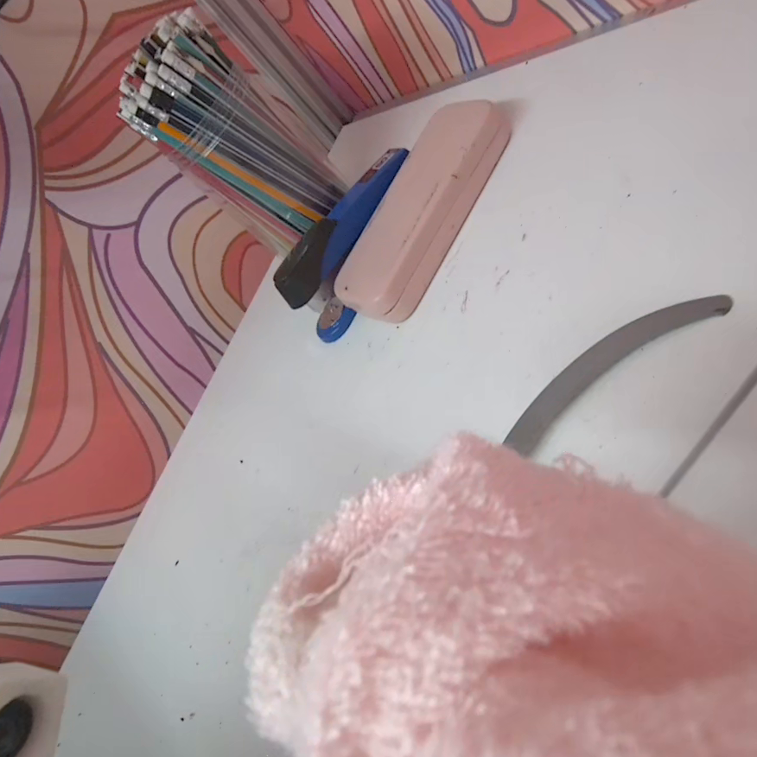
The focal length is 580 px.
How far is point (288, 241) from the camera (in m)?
0.47
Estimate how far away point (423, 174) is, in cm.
42.6
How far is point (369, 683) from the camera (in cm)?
6.6
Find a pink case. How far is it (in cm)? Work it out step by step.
Position in the image: (400, 249)
Endpoints: (362, 314), (488, 102)
Apparent size = √((488 - 362)² + (314 - 102)²) = 247 px
Actual size ≈ 17.0 cm
Distance = focal length × actual size / apparent size = 580 × 17.0 / 247 = 39.9 cm
